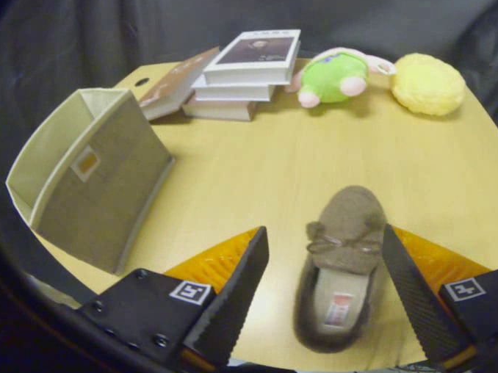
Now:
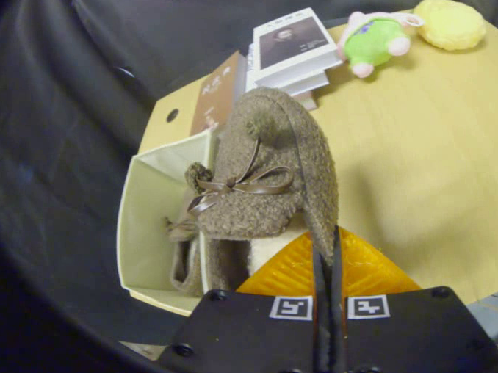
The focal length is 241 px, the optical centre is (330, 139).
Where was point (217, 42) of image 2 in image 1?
[215, 35]
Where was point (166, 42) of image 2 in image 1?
[175, 19]
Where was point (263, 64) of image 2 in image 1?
[220, 61]
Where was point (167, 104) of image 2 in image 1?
[145, 72]
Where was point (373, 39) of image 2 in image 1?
[330, 71]
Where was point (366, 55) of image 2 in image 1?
[316, 85]
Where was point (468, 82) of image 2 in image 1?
[412, 144]
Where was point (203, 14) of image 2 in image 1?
[216, 5]
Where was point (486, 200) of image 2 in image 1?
hidden
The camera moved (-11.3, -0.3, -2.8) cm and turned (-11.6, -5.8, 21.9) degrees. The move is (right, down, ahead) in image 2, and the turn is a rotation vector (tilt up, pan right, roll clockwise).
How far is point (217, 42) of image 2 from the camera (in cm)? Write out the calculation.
Match in image 1: (215, 35)
Lens distortion: too large to triangulate
Estimated depth ≈ 76.1 cm
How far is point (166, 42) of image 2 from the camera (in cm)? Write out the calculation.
Match in image 1: (175, 19)
Lens distortion: too large to triangulate
Estimated depth ≈ 69.5 cm
